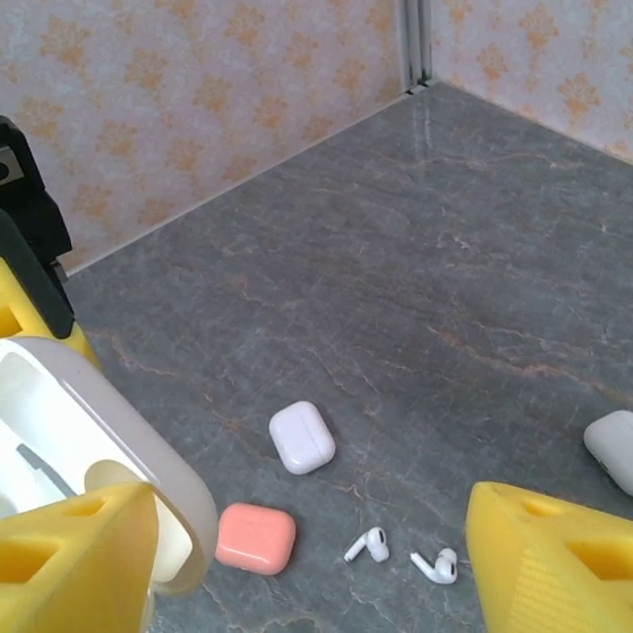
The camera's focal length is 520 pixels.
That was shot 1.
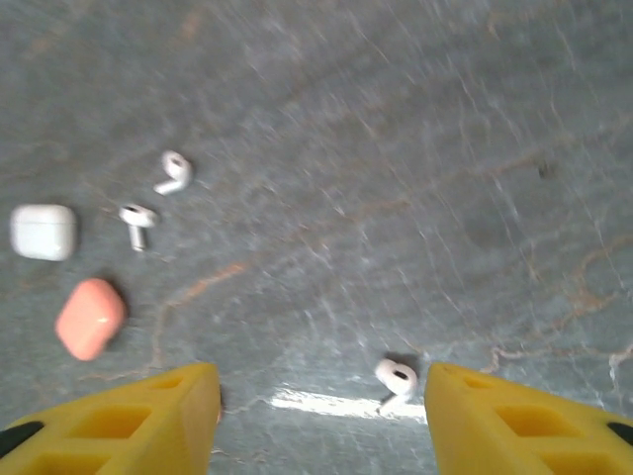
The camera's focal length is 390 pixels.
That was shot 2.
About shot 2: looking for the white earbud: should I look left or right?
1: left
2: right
1
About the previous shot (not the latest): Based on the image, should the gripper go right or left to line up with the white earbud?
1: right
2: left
1
